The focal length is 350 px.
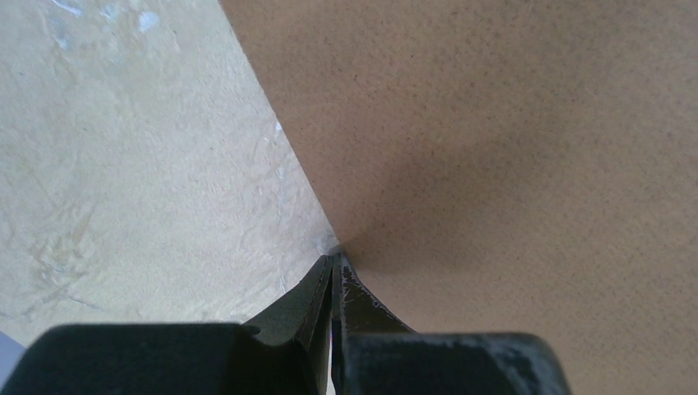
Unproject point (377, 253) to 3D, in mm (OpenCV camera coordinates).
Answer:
(9, 21, 140)

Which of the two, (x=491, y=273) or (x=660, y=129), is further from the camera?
(x=491, y=273)

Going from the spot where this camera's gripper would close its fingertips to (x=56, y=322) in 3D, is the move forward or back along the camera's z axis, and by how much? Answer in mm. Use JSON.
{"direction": "forward", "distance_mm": 50}

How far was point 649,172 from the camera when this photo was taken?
105 millimetres

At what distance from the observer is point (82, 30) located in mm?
114

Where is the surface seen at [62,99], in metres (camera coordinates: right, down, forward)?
(-0.106, -0.037, 0.127)

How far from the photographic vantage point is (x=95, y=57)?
0.387 ft

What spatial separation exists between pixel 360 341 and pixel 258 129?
0.105m

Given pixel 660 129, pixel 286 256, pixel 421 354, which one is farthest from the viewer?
pixel 286 256

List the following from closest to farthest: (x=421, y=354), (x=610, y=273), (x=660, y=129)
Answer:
(x=421, y=354) < (x=660, y=129) < (x=610, y=273)

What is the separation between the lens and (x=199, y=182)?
5.46 inches

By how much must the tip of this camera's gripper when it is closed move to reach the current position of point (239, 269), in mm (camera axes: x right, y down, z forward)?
(-44, 6, 12)

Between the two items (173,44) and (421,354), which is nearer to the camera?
(421,354)

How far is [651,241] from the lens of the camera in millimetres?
115

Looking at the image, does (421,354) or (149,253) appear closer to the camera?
(421,354)

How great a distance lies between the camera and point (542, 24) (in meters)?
0.093

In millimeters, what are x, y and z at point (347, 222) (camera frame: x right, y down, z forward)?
(-2, 8, 136)

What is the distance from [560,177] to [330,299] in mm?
81

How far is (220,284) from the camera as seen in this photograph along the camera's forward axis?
0.166 m

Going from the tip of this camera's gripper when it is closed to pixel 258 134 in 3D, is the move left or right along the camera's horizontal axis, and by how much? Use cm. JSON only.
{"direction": "left", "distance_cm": 2.6}

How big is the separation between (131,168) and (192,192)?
2.5cm

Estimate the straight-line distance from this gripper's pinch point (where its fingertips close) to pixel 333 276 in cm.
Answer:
3.3

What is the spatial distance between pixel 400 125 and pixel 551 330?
4.04 inches

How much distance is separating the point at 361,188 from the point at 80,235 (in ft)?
0.442

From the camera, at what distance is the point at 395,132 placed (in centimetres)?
11.5

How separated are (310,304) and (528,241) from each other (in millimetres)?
82

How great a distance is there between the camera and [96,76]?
0.121 meters
